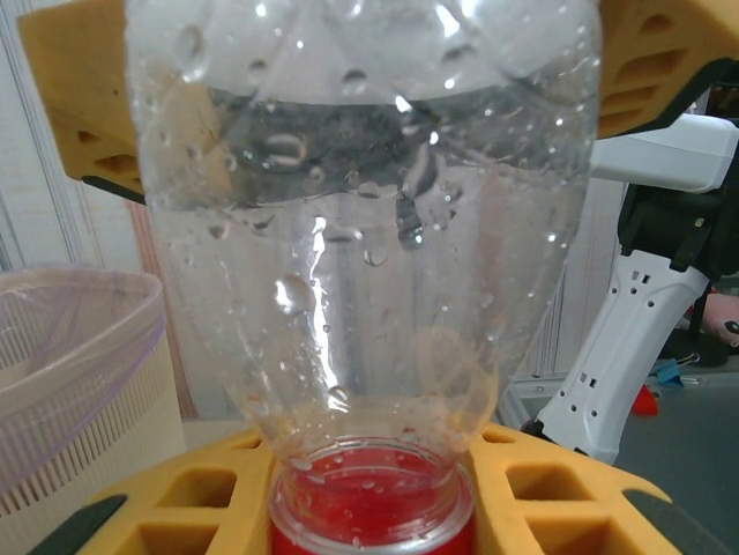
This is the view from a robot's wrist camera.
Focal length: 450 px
[request] Which of these two is further from the camera: the spot at 463,468, the spot at 680,286?
[reply] spot at 680,286
[request] Which of these is closer to the viewer: the spot at 560,190 or the spot at 122,204?
[reply] spot at 560,190
[request] Checking: how far is the spot at 714,308 from my camera right now in centimeters? Leave out the unit.
[reply] 82.1
[request] Report the depth value at the spot at 69,244. Report lengths in centimeters. Leave out the unit.
[reply] 68.0
[request] distance camera the spot at 110,133
Report lengths in centimeters. Leave out the unit.
[reply] 8.7
